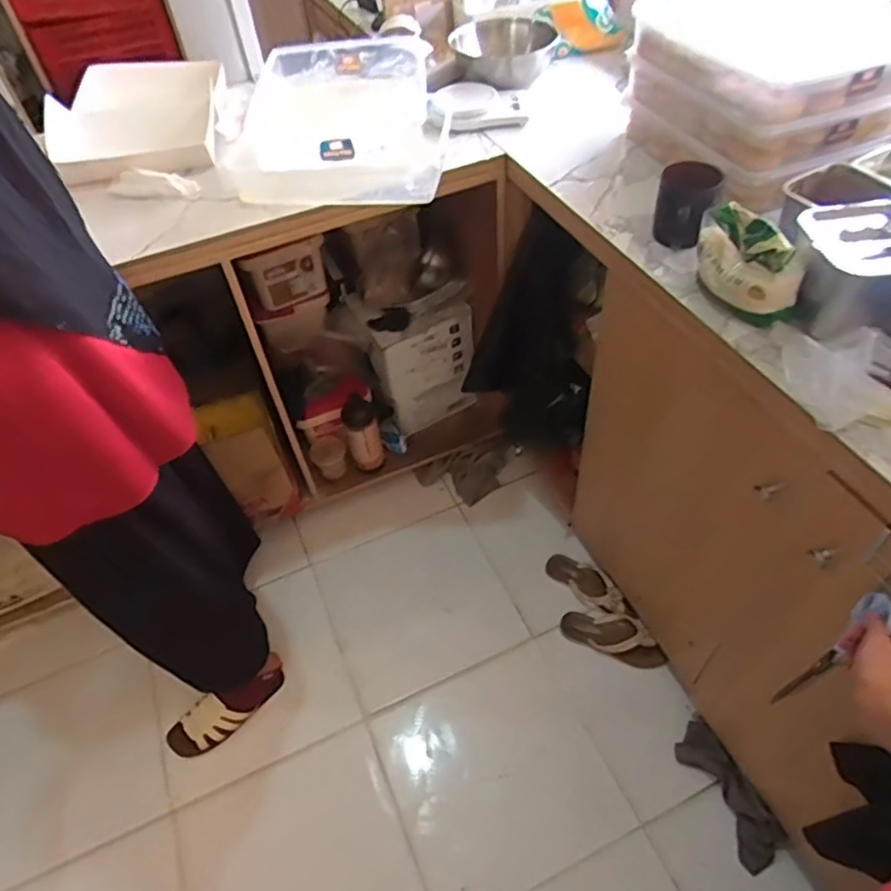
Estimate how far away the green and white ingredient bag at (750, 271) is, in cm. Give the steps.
Endpoints: (700, 230), (797, 297)
Actual size ≈ 14.4 cm
Size in pixels = √((797 - 700)² + (297 - 230)²) = 118 px
Focal length ≈ 640 px
Depth = focal length × actual size / size in pixels = 640 × 14.4 / 118 = 78.1 cm
